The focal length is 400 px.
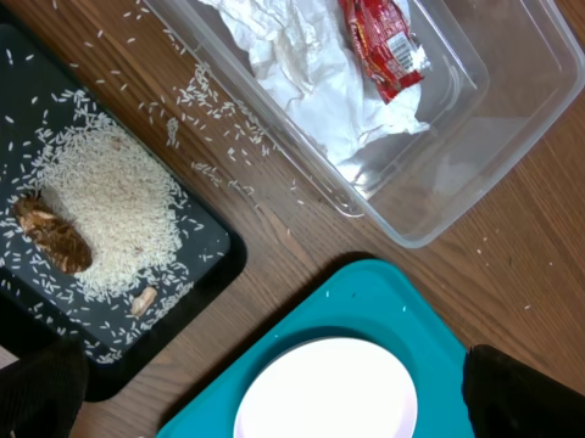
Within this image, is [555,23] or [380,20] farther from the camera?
[380,20]

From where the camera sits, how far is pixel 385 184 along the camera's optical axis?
0.37m

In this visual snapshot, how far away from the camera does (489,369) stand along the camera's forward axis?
0.09 metres

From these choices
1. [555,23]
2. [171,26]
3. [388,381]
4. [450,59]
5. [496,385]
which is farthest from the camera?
[388,381]

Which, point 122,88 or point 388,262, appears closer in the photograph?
point 122,88

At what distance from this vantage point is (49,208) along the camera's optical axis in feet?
0.99

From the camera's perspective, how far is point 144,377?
0.35 m

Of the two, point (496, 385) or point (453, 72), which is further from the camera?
point (453, 72)

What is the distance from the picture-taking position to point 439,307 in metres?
0.41

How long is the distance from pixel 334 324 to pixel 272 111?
209mm

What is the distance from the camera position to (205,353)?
14.24 inches

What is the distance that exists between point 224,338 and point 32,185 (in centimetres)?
20.6

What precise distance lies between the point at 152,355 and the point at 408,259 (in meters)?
0.26

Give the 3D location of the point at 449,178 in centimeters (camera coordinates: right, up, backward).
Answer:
(12.4, 3.2, -31.8)

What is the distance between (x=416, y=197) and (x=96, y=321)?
0.971 ft

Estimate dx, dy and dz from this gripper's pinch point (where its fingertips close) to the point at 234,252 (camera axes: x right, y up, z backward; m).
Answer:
(-0.047, 0.005, -0.251)

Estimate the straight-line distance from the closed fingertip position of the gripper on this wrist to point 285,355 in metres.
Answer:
0.28

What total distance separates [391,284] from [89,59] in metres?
0.33

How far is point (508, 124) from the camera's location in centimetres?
30.0

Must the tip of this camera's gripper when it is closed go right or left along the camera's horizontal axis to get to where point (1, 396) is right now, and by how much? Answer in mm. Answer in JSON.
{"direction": "left", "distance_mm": 45}

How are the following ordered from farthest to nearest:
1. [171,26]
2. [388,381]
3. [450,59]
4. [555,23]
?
[388,381]
[450,59]
[171,26]
[555,23]

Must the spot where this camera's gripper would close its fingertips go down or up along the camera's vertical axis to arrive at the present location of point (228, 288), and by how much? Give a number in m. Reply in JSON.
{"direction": "down", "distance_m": 0.029}

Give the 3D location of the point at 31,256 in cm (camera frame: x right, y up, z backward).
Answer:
(-20.9, -3.0, -30.6)

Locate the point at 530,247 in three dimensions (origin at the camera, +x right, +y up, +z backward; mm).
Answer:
(252, -30, -426)

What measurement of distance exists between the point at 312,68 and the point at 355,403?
32.3 centimetres

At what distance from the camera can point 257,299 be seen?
0.36 meters

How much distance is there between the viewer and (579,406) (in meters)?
0.07
